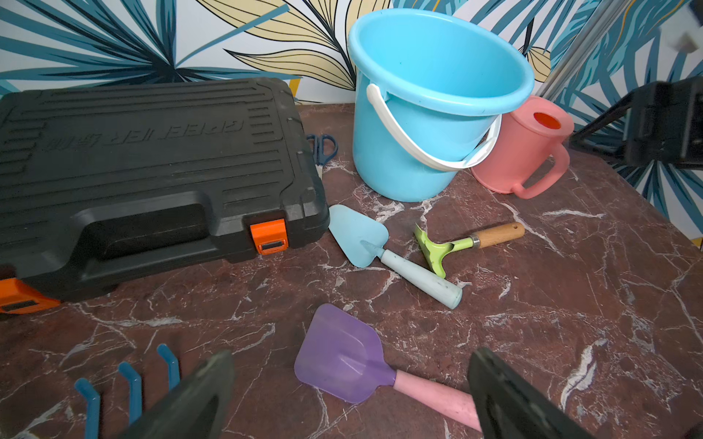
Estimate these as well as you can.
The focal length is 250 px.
1. Move the jaws to point at the light blue bucket @ (443, 77): how far each way?
Right by 5.7 inches, then up by 3.9 inches.
2. Please find the distance between the purple scoop @ (340, 363) and the gripper's fingertips.
7.4 inches.
3. How far ahead along the tool axis is the light blue plastic trowel @ (360, 233) from the TCP?
9.4 inches.
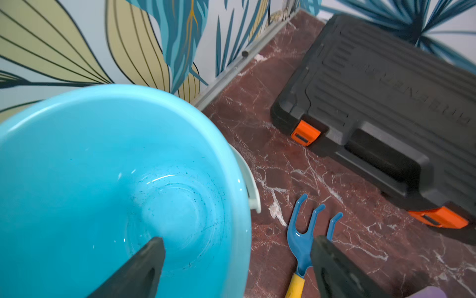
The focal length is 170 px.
4. Move the jaws to point at the black case @ (389, 102): how far each way?
Right by 10.0 inches, then up by 1.0 inches.
5. How far ahead along the tool axis is the black case @ (389, 102) from the TCP?
8.6 inches.
